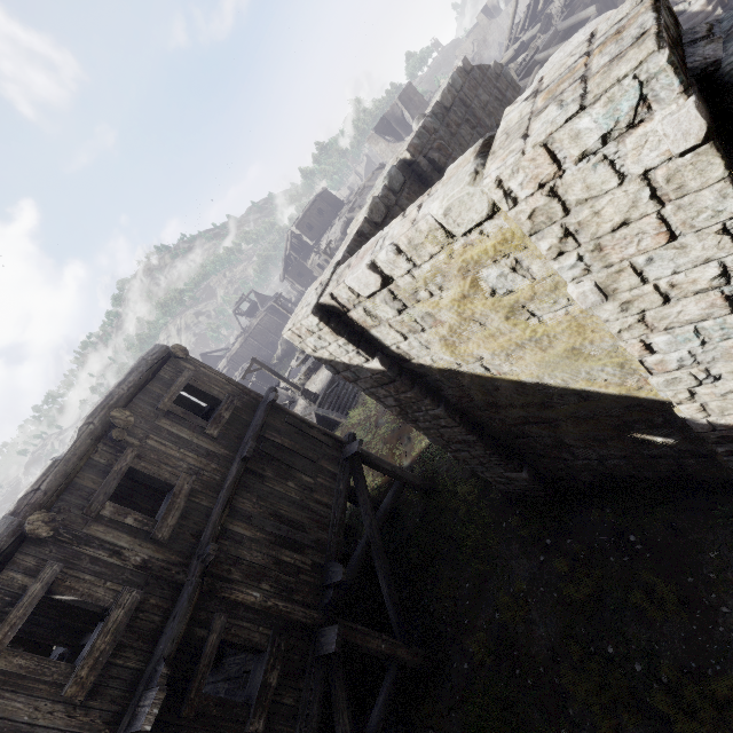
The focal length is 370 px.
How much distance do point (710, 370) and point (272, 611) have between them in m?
7.85

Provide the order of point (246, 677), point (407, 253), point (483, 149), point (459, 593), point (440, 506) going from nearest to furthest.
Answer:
point (483, 149)
point (407, 253)
point (246, 677)
point (459, 593)
point (440, 506)

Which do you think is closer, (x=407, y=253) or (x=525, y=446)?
(x=407, y=253)

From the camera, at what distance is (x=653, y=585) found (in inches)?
242

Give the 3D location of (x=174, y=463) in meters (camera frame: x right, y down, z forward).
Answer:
(-3.95, 1.99, 7.54)

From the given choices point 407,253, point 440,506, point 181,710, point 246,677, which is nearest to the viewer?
point 407,253

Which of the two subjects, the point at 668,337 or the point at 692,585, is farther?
the point at 692,585

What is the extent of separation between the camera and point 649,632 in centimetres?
589

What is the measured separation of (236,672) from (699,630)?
9404 mm

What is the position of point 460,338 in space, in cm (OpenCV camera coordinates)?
(138, -41, 537)

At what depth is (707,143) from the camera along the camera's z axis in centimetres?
237

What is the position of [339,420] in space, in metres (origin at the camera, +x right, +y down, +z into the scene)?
(-1.63, 3.30, 22.20)

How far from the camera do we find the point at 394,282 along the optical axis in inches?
196

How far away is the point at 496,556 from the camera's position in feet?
30.3

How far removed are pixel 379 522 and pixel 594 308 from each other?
8.43 m

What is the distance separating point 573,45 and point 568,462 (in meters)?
6.67

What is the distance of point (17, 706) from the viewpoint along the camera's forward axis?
4.64 metres

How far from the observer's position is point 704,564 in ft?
18.9

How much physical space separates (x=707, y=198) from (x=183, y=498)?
847 cm

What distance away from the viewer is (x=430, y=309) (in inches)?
201

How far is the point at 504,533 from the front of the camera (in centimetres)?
945

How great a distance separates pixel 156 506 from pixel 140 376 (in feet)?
13.2
